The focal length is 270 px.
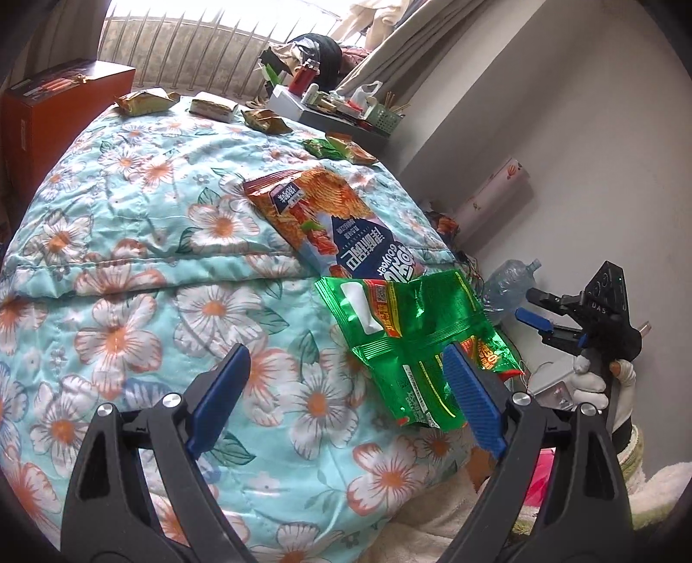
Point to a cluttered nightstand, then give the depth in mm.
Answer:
[346, 113], 1127 mm

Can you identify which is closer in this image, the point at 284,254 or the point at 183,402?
the point at 183,402

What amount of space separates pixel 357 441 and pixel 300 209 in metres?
0.218

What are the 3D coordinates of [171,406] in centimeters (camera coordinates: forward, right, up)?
(6.3, -5.6, -4.1)

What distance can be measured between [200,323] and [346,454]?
138 millimetres

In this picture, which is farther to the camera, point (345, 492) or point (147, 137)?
point (147, 137)

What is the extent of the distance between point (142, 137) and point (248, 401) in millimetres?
316

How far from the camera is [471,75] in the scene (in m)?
0.992

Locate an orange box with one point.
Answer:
[52,113]

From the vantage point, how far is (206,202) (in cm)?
21.5

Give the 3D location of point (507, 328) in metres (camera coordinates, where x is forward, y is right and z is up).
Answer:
(1.587, 1.112, -0.368)

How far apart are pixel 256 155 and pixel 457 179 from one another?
5.892 feet

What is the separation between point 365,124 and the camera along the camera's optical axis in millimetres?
1180

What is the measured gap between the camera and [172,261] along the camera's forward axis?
0.171 m

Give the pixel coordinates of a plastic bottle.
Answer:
[510, 282]

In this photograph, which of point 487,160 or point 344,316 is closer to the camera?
point 344,316

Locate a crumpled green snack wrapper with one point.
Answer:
(415, 329)

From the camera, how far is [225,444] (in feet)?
0.401

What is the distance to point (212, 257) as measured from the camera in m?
0.192

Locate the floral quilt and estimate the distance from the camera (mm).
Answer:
(152, 282), 154 mm

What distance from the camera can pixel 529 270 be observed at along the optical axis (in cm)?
133.3

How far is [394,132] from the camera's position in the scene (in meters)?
1.404
